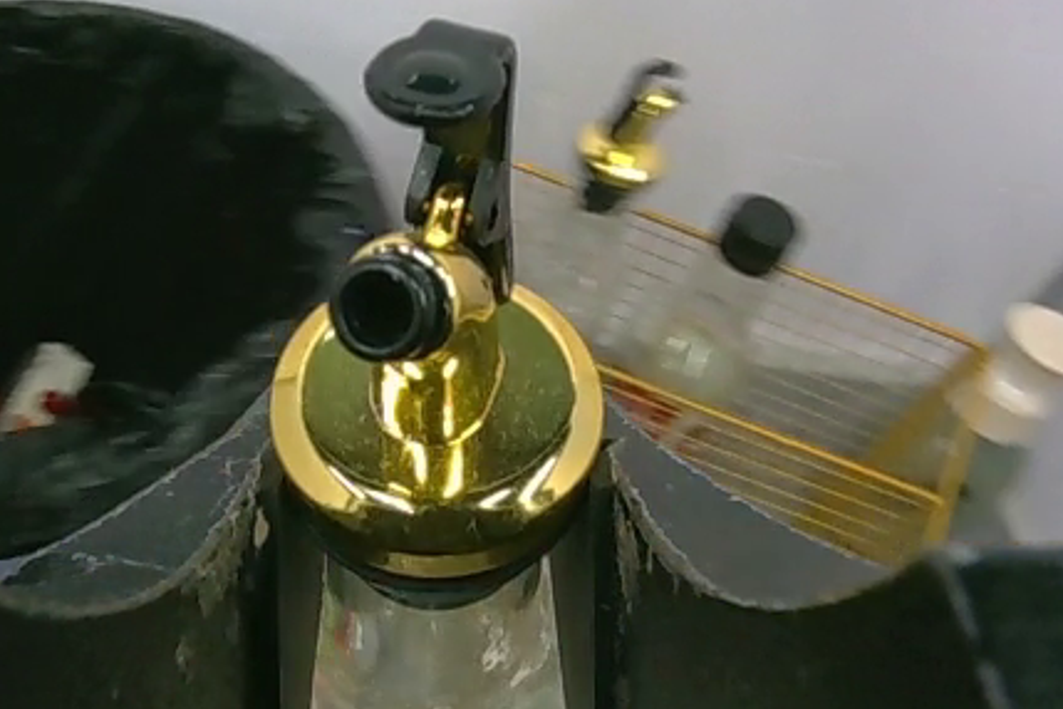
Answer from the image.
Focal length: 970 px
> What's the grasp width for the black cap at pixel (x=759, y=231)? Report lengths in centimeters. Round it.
3 cm
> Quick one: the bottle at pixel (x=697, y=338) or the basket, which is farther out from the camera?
the basket
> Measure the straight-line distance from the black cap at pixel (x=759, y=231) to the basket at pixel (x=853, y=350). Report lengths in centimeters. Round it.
41 cm
